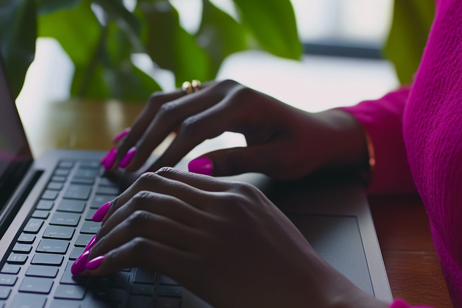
Lengthwise, the keyboard key @ (28, 301) comes in at around 1.6 centimeters.
The distance between the lens and the keyboard key @ (28, 301) is 29.6 centimeters.
